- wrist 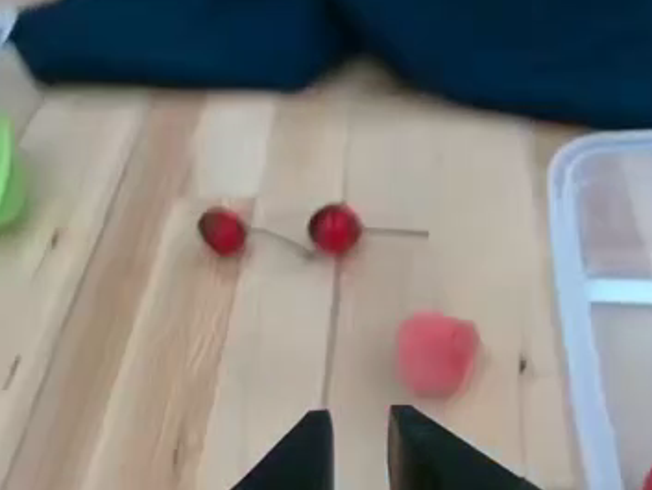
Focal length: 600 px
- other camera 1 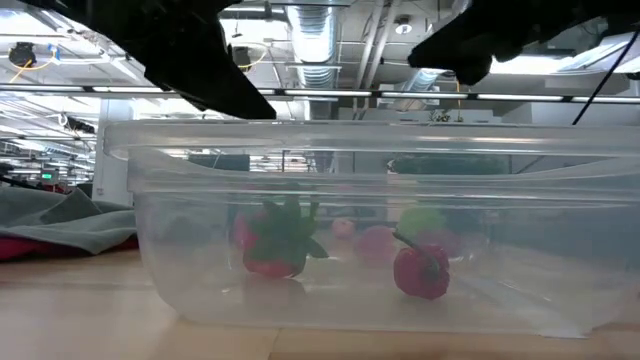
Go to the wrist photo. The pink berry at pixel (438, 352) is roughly 1.1 inches across.
